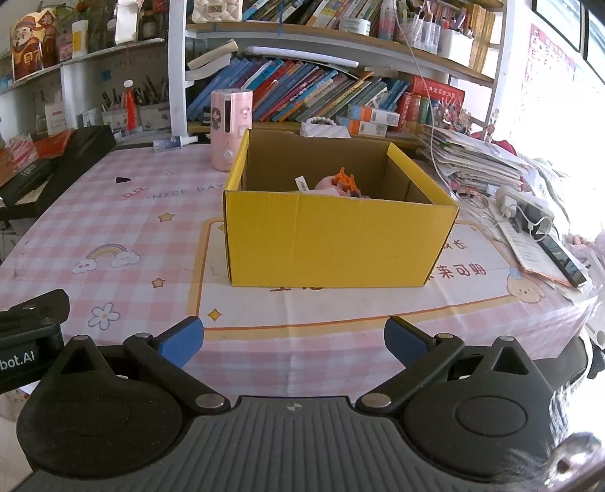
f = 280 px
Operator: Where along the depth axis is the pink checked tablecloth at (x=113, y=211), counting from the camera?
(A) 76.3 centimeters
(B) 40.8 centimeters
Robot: B
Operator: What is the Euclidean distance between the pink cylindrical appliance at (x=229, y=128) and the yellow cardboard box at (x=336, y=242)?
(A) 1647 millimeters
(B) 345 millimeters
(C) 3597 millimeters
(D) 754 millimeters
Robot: B
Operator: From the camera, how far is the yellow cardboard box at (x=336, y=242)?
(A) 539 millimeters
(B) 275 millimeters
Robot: B
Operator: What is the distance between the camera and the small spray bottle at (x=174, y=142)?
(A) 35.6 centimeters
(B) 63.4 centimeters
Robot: B
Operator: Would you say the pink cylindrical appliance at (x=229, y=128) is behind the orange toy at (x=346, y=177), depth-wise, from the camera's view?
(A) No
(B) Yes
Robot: B
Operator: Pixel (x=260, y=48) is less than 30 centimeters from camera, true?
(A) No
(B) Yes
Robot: A
